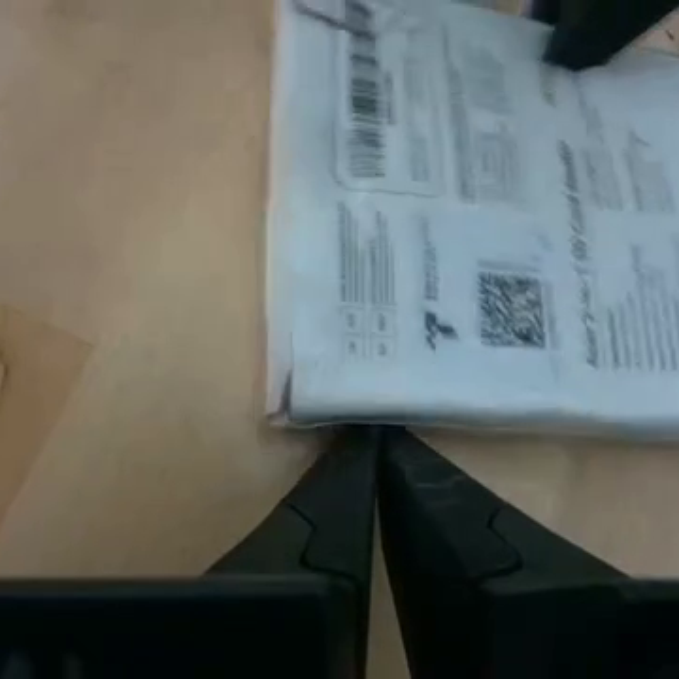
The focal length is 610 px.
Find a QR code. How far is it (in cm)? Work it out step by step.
Pixel: (510, 291)
Edges: (512, 274), (512, 346)
Size in pixels = 346 - 274 = 72 px
Physical size ≈ 1.4 cm
Distance from the camera = focal length · physical size / size in pixels = 610 · 1.4 / 72 = 11.9 cm
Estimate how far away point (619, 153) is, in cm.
12.6
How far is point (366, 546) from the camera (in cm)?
6.5
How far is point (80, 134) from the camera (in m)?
0.10
